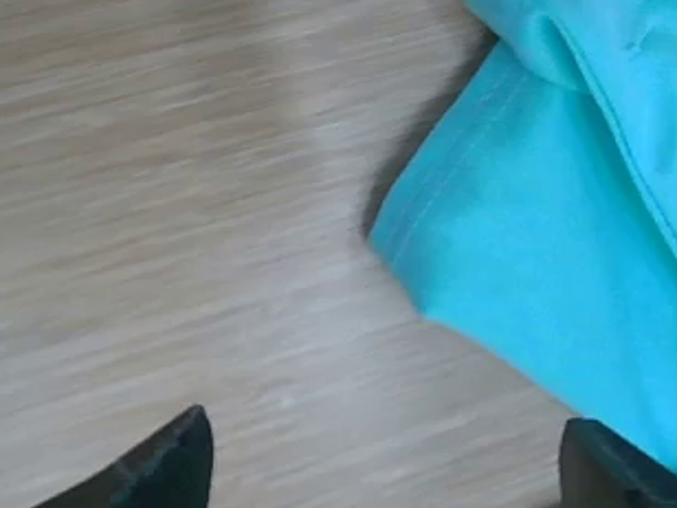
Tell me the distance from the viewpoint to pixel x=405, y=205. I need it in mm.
265mm

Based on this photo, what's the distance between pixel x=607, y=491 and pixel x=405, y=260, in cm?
15.7cm

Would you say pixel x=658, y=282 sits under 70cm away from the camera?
yes

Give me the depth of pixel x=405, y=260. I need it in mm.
263mm

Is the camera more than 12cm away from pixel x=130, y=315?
yes

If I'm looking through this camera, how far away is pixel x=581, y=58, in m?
0.239m

